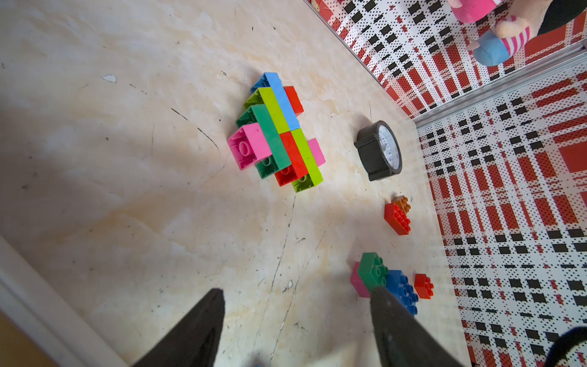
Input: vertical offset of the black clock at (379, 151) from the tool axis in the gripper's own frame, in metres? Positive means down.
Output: 0.034
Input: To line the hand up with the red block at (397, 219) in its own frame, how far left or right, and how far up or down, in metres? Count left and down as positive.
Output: -0.192, 0.150
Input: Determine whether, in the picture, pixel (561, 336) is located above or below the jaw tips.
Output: below
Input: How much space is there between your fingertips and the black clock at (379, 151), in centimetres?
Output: 32.8
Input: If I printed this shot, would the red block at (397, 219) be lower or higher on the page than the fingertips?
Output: higher
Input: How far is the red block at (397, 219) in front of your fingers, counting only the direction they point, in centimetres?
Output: 25.7
